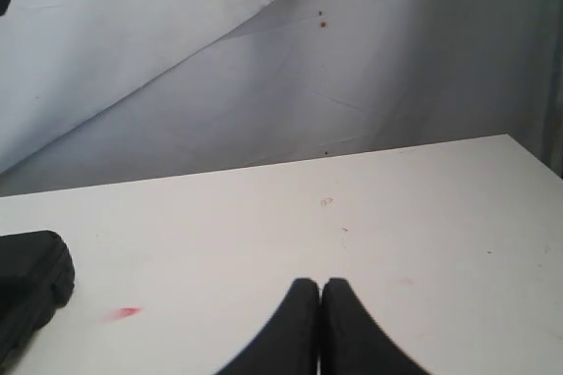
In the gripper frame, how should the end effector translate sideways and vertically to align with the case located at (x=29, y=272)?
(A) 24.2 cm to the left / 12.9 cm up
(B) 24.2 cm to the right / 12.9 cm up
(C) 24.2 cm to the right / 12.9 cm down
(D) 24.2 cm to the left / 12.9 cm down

D

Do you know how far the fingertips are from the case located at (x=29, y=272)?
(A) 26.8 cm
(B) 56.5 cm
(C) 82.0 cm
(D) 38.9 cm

D

